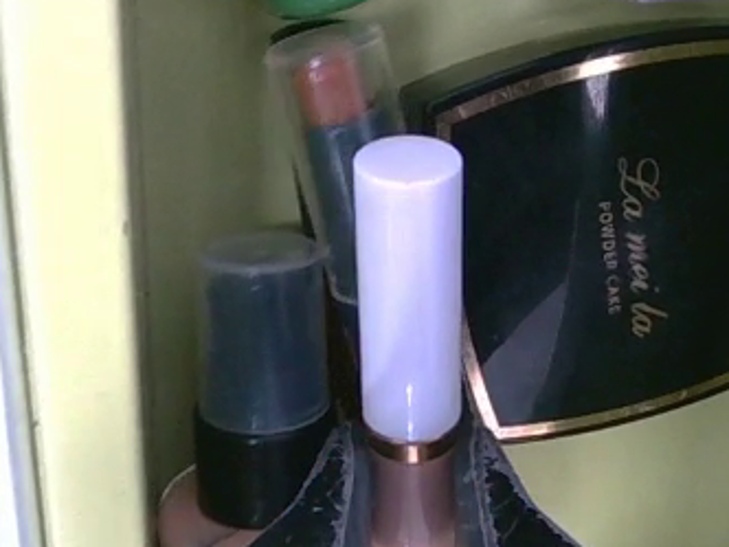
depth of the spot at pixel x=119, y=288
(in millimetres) 101
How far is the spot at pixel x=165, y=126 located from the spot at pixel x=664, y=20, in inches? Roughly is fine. 3
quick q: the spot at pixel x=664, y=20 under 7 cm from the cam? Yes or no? no
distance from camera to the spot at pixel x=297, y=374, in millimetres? 132
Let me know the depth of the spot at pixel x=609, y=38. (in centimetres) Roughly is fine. 15
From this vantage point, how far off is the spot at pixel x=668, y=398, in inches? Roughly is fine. 7
